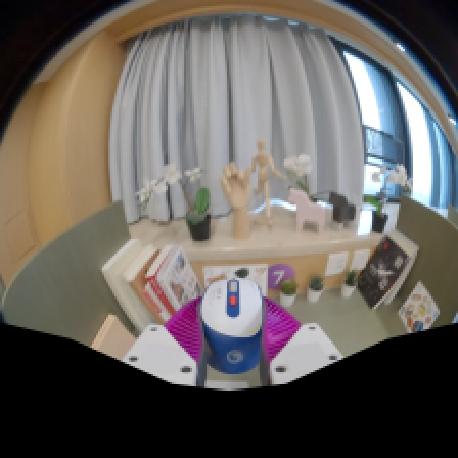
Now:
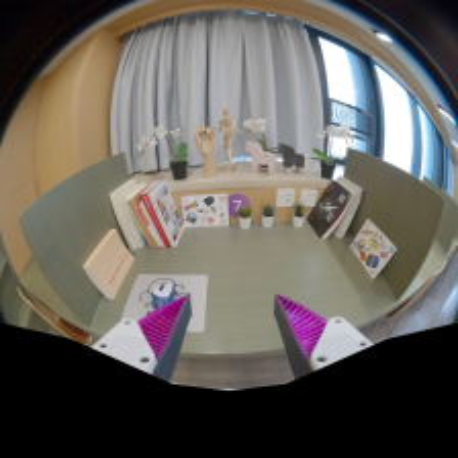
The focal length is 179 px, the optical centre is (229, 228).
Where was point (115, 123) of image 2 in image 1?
[115, 154]
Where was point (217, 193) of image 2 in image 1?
[254, 263]
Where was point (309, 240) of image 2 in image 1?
[360, 313]
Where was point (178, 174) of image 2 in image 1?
[199, 236]
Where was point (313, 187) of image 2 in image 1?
[366, 246]
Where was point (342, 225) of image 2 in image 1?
[393, 291]
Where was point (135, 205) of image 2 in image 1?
[140, 287]
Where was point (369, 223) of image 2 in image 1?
[419, 287]
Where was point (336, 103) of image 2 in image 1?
[369, 130]
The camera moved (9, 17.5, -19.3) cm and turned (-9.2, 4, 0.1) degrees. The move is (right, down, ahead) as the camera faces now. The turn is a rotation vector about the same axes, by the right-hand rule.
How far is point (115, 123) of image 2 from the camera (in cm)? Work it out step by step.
Same point in image 1: (115, 154)
Lens distortion: too large to triangulate
Estimated depth ≈ 79.6 cm
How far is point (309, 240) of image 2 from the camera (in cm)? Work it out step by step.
Same point in image 1: (360, 313)
Lens distortion: too large to triangulate
Estimated depth ≈ 70.5 cm
